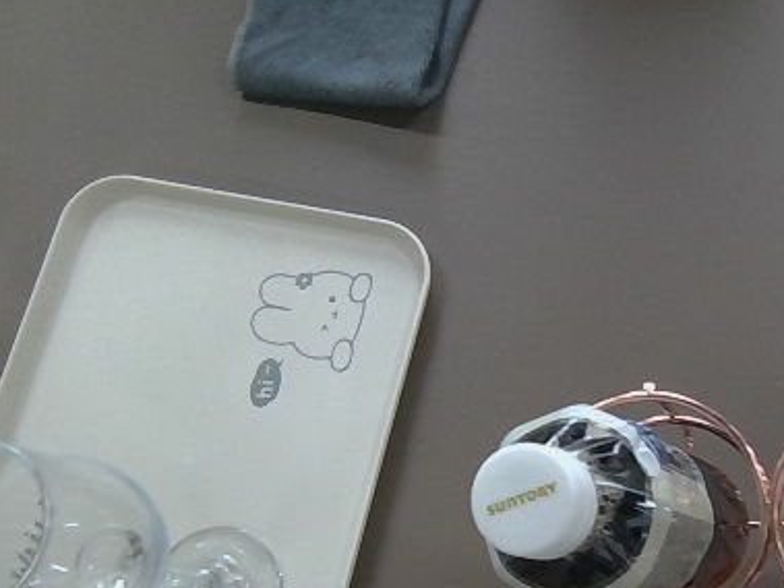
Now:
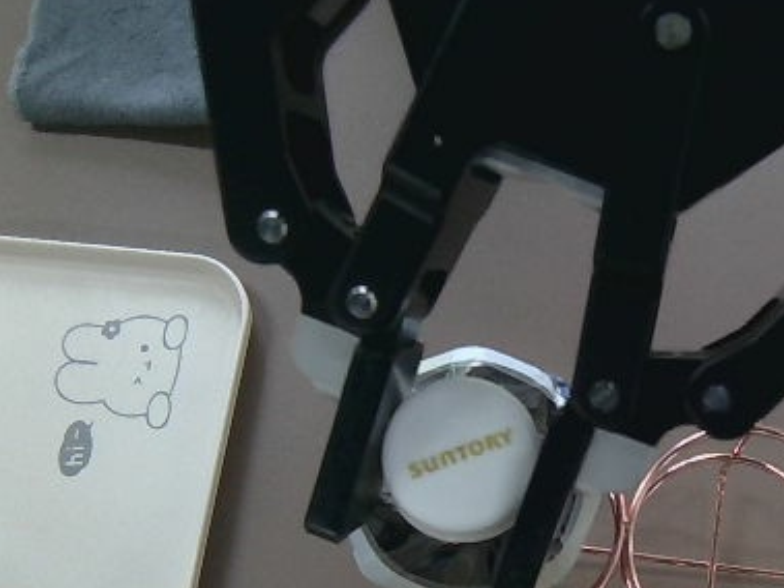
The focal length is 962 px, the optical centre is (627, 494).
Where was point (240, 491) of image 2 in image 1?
[410, 432]
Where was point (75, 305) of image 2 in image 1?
[273, 257]
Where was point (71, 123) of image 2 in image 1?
[279, 96]
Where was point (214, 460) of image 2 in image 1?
[390, 402]
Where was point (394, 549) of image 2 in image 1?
moved
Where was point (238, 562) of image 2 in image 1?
[405, 494]
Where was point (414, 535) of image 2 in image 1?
moved
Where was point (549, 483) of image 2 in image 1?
moved
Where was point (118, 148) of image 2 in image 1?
[319, 122]
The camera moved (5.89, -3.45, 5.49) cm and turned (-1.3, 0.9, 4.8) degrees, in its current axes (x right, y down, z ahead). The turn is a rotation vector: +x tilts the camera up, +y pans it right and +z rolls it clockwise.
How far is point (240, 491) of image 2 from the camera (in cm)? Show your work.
Match in image 1: (410, 432)
Lens distortion: small
Without the rotation = (410, 432) rotated by (1.3, -0.9, -4.8) degrees = (388, 429)
Shift in x = 388 − 240 = 148 px
Pixels from centre = 388 − 627 = -239 px
Depth = (focal length × move right − pixels from centre × move ahead) ÷ shift = (962 × 5.89 − (-239) × 5.49) ÷ 148 = (5666.18 − (-1312.11)) ÷ 148 = 6978.29 ÷ 148 = 47.2 cm
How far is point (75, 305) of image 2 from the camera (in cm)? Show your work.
Match in image 1: (273, 257)
Lens distortion: small
Without the rotation = (273, 257) rotated by (1.3, -0.9, -4.8) degrees = (234, 264)
Shift in x = 234 − 75 = 159 px
Pixels from centre = 234 − 627 = -393 px
Depth = (focal length × move right − pixels from centre × move ahead) ÷ shift = (962 × 5.89 − (-393) × 5.49) ÷ 159 = (5666.18 − (-2157.57)) ÷ 159 = 7823.75 ÷ 159 = 49.2 cm
